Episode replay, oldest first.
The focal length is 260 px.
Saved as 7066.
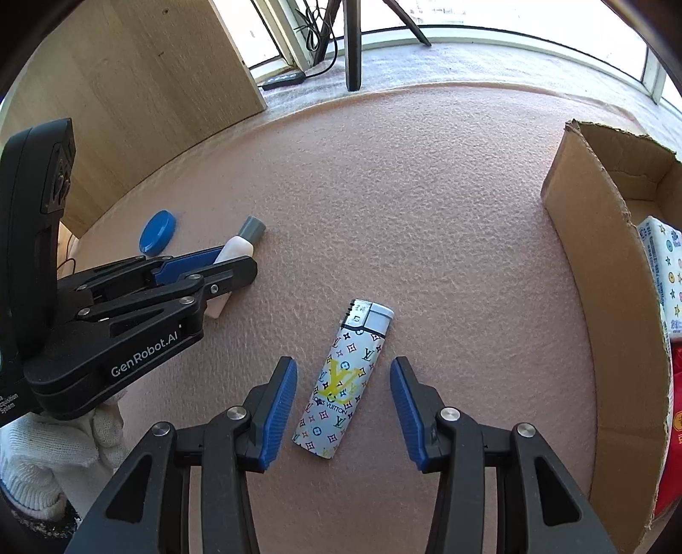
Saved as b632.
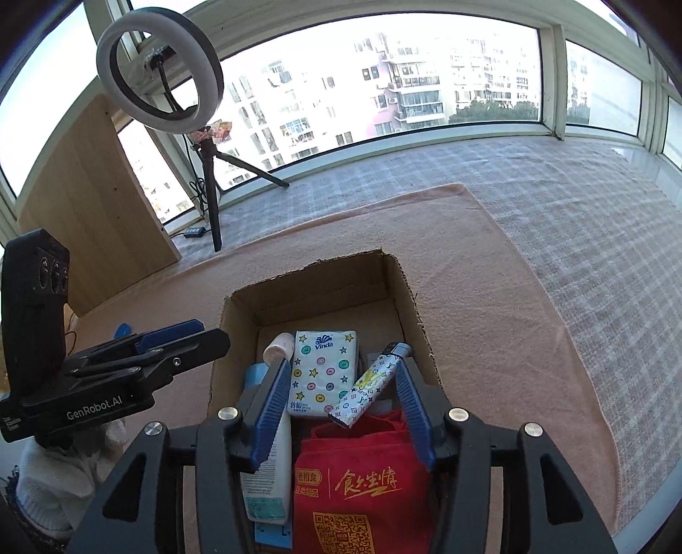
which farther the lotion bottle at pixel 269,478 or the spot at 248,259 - the spot at 248,259
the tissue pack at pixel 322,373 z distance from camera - 20.4 cm
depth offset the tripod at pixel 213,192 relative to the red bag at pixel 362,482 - 26.0 cm
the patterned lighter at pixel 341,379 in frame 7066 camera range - 12.1 cm
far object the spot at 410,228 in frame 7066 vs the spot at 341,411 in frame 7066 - the spot at 410,228 in frame 7066
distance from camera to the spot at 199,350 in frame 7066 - 16.2 cm
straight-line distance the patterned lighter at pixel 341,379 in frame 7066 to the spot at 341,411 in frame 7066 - 1.6 cm
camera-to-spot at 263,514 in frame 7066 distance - 11.3 cm
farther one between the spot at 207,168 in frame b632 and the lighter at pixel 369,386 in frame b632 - the spot at 207,168 in frame b632
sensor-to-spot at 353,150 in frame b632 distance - 49.8 cm
